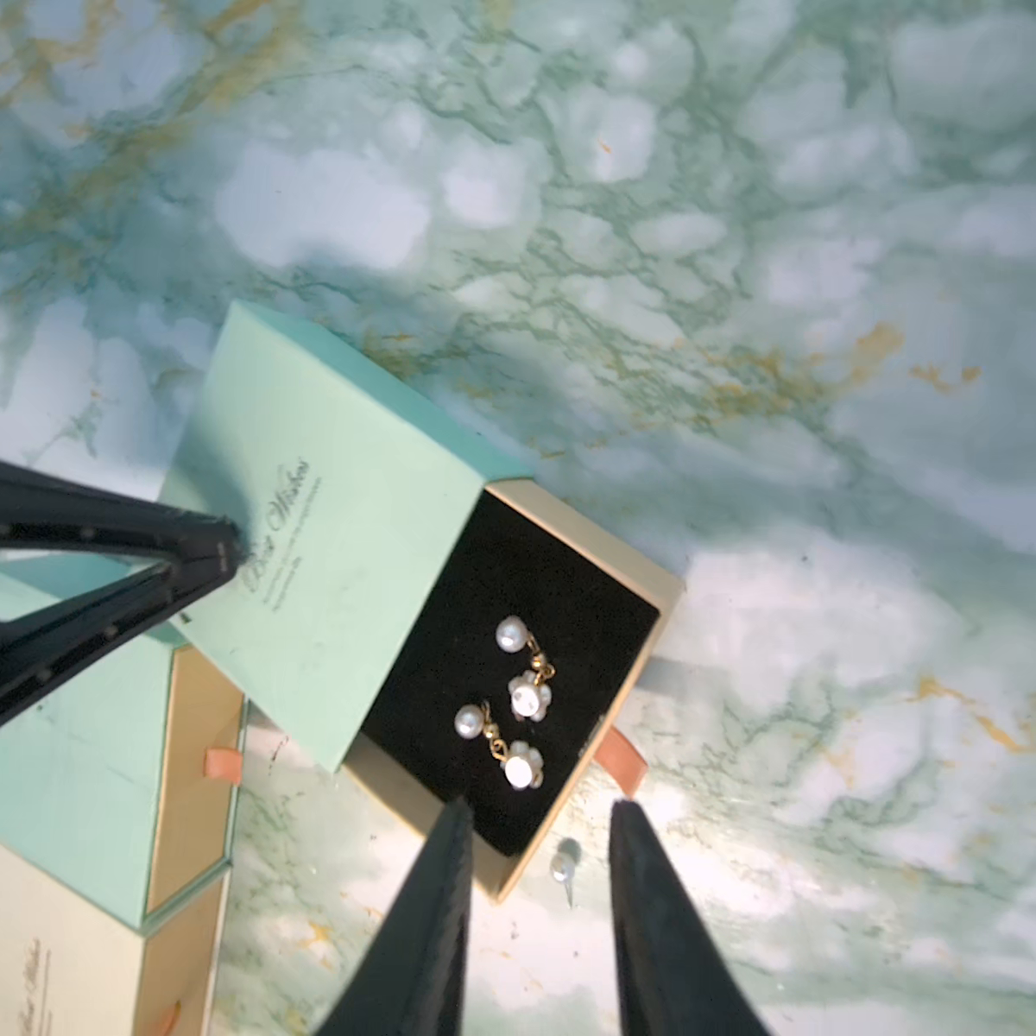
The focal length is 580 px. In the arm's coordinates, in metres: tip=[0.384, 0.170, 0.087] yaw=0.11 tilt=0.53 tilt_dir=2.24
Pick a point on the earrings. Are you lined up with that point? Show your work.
Earrings: pixel (531, 698)
Going straight down, the gripper lands at: (585, 727)
Error right in the image ≈ -0.014 m
Error up in the image ≈ 0.005 m
Image right, in the arm's axes = (cos(yaw), sin(yaw)) = (cos(0.11), sin(0.11)) = (0.994, 0.110)
Image up, in the arm's axes = (-sin(yaw), cos(yaw)) = (-0.110, 0.994)
Move = error right × image right + error up × image up = -0.014 × (0.994, 0.110) + 0.005 × (-0.110, 0.994) = (-0.014, 0.003) m
New position = tip + move = (0.384, 0.170) + (-0.014, 0.003) = (0.370, 0.173) m
Length of the move = √((-0.014)² + 0.003²) = 0.014 m
Lined up (within 0.02 m)? 0.014 < 0.02, so yes
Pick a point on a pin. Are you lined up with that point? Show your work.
Pin: pixel (561, 865)
Going straight down, the gripper lands at: (585, 727)
Error right in the image ≈ -0.012 m
Error up in the image ≈ -0.050 m
Image right, in the arm's axes = (cos(yaw), sin(yaw)) = (cos(0.11), sin(0.11)) = (0.994, 0.110)
Image up, in the arm's axes = (-sin(yaw), cos(yaw)) = (-0.110, 0.994)
Move = error right × image right + error up × image up = -0.012 × (0.994, 0.110) + (-0.050) × (-0.110, 0.994) = (-0.006, -0.051) m
New position = tip + move = (0.384, 0.170) + (-0.006, -0.051) = (0.378, 0.119) m
Length of the move = √((-0.006)² + (-0.051)²) = 0.051 m
Lined up (within 0.02 m)? 0.051 ≥ 0.02, so no
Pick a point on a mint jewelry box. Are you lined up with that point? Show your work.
Mint jewelry box: pixel (327, 538)
Going straight down, the gripper lands at: (585, 727)
Error right in the image ≈ -0.069 m
Error up in the image ≈ 0.042 m
Image right, in the arm's axes = (cos(yaw), sin(yaw)) = (cos(0.11), sin(0.11)) = (0.994, 0.110)
Image up, in the arm's axes = (-sin(yaw), cos(yaw)) = (-0.110, 0.994)
Move = error right × image right + error up × image up = -0.069 × (0.994, 0.110) + 0.042 × (-0.110, 0.994) = (-0.073, 0.034) m
New position = tip + move = (0.384, 0.170) + (-0.073, 0.034) = (0.311, 0.204) m
Length of the move = √((-0.073)² + 0.034²) = 0.081 m
Lined up (within 0.02 m)? 0.081 ≥ 0.02, so no
